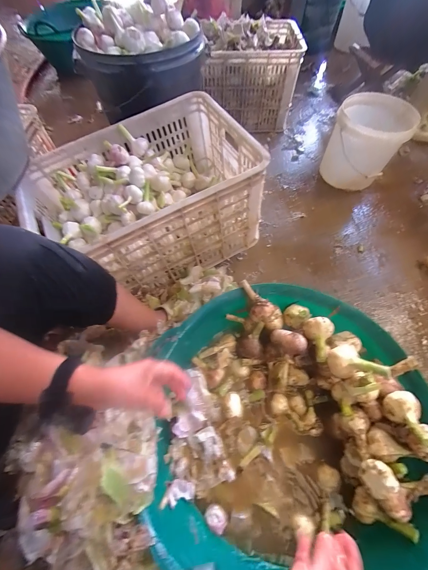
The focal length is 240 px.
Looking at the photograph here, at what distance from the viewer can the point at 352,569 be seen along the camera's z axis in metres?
0.288

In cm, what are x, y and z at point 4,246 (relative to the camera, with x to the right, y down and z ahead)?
(-27.8, -5.0, 31.7)

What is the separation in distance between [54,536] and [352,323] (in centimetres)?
62.8

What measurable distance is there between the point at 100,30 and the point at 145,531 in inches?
48.11

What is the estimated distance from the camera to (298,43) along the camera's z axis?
900 mm

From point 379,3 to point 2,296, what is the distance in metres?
1.738

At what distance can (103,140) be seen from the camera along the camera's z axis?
2.022ft

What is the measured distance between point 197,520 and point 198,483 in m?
0.052

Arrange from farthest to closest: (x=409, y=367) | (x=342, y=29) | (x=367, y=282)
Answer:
(x=342, y=29)
(x=367, y=282)
(x=409, y=367)

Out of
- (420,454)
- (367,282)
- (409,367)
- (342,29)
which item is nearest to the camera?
(420,454)

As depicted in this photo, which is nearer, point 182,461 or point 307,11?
point 182,461

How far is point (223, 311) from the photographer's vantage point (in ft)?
1.854

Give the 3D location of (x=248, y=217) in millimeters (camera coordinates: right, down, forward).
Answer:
(92, -178, 629)

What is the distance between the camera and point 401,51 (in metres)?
1.230

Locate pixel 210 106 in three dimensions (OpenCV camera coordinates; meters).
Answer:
(-0.008, -0.492, 0.658)

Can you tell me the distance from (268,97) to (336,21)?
96.3 centimetres

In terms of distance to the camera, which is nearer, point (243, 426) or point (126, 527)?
point (126, 527)

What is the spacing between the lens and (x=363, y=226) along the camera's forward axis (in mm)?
854

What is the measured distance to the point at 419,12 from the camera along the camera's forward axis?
1096mm

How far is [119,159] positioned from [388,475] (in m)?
0.856

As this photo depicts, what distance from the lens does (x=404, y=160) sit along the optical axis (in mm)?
1035

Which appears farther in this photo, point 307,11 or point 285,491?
point 307,11

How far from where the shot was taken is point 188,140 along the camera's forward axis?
0.739 meters
